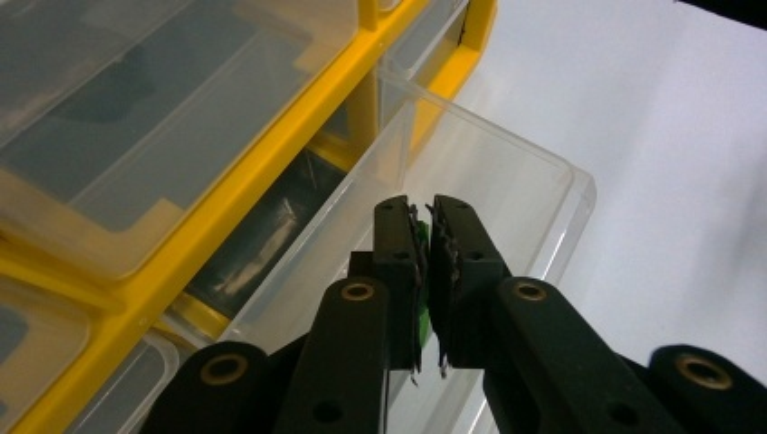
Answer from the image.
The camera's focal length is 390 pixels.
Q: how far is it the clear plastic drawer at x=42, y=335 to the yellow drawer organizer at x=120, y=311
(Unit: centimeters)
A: About 1.6 cm, straight-line.
